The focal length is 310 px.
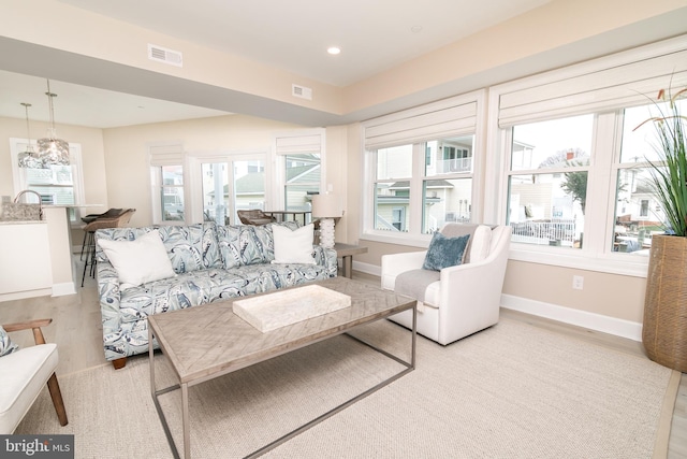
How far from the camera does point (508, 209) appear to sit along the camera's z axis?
3461 mm

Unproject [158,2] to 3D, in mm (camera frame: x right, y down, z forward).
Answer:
(-1499, -1833, 2533)

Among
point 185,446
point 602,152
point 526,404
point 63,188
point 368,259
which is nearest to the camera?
point 185,446

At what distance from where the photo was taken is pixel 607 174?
274cm

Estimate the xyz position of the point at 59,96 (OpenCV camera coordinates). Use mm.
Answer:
(-4274, -2004, 4711)

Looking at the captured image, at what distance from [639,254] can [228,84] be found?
13.9 feet

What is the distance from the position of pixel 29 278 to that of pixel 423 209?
4927 mm

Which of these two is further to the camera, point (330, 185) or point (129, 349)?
point (330, 185)

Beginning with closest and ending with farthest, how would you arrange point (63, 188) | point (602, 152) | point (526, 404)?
point (526, 404) < point (602, 152) < point (63, 188)

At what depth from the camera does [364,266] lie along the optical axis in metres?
5.01

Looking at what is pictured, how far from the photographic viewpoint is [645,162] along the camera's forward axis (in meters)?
2.57

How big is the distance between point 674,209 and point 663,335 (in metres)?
0.88

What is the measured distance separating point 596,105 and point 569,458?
2680 mm

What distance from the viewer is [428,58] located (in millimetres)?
3414

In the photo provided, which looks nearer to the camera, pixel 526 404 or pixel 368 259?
pixel 526 404

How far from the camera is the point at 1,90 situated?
445cm

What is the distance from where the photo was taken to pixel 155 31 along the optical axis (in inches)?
116

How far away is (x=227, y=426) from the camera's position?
1605 mm

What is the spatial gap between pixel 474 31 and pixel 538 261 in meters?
2.32

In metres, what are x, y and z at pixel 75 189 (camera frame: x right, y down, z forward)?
(-5.59, -0.83, 6.54)

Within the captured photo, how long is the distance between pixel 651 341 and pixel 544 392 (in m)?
1.07

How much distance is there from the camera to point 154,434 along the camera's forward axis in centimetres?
154

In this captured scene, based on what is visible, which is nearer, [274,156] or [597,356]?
[597,356]
